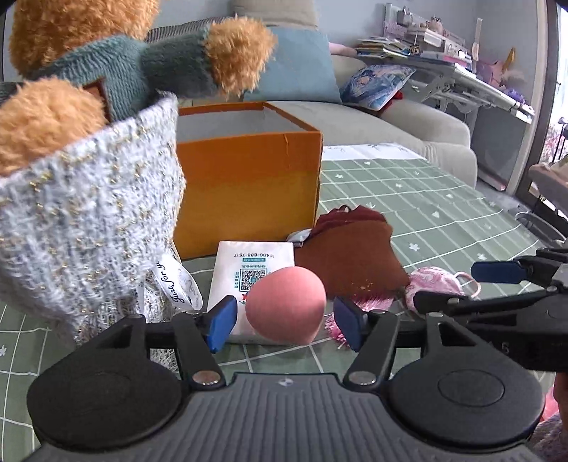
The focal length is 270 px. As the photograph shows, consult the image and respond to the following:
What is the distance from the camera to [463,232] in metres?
0.313

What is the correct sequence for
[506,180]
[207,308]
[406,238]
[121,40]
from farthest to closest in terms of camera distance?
1. [506,180]
2. [406,238]
3. [207,308]
4. [121,40]

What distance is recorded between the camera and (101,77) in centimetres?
7.7

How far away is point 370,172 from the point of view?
0.452 metres

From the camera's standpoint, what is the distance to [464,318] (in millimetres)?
108

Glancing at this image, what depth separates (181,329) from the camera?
0.082 metres

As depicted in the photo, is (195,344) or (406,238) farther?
(406,238)

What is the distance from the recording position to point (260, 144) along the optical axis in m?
0.204

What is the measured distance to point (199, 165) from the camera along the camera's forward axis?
0.197 metres

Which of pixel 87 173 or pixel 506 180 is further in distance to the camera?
pixel 506 180

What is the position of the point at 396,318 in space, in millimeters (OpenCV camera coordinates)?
(41, 30, 89)

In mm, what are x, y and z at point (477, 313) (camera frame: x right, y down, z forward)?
(97, 38, 103)

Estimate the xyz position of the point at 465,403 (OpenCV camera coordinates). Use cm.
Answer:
(4.1, 3.8, 4.0)

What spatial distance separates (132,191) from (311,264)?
0.183 metres

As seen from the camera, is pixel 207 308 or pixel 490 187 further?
pixel 490 187

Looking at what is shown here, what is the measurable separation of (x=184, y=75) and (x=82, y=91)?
0.053 meters

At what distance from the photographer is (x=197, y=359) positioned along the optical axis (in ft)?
0.216

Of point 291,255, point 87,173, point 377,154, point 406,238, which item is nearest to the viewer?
point 87,173

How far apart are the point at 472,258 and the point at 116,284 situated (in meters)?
0.351

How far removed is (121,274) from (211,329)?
4.4 cm

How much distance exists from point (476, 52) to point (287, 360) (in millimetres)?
2148

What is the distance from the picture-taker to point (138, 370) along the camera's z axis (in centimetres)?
5.5

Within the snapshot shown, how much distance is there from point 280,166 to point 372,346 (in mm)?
179
